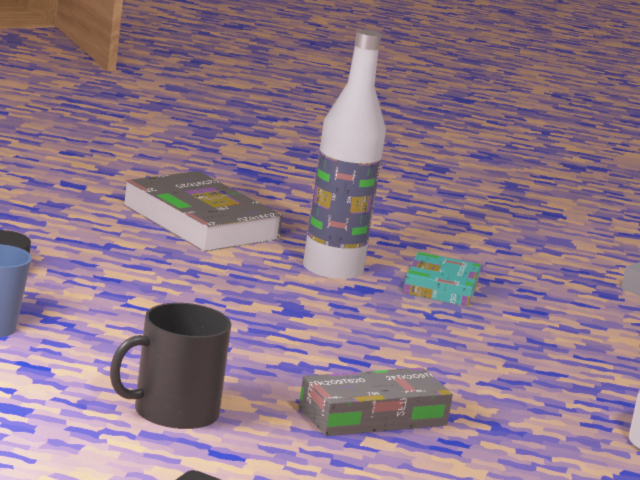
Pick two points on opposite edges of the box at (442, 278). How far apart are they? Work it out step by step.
Actual span: about 8.4 cm
Edges: (408, 272), (475, 285)
Span in the image = sqrt((475 - 408)^2 + (285 - 272)^2) = 68 px
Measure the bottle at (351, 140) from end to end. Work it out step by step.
Actual span: about 30.6 cm
Edges: (332, 277), (368, 30)
Span in the image = sqrt((368 - 332)^2 + (277 - 30)^2) = 250 px
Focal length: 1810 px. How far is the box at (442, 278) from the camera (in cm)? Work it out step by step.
Distance from the camera = focal length * actual span / span in the image = 1810 * 8.4 / 68 = 223.6 cm
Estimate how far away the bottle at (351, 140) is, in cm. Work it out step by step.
Distance from the camera = focal length * actual span / span in the image = 1810 * 30.6 / 250 = 221.5 cm
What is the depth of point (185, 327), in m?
1.83
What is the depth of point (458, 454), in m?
1.81
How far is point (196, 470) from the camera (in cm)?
168.2
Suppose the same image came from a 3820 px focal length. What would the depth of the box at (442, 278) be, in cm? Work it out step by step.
Distance from the camera = focal length * actual span / span in the image = 3820 * 8.4 / 68 = 471.9 cm
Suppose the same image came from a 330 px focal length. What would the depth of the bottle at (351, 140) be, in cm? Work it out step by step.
Distance from the camera = focal length * actual span / span in the image = 330 * 30.6 / 250 = 40.4 cm
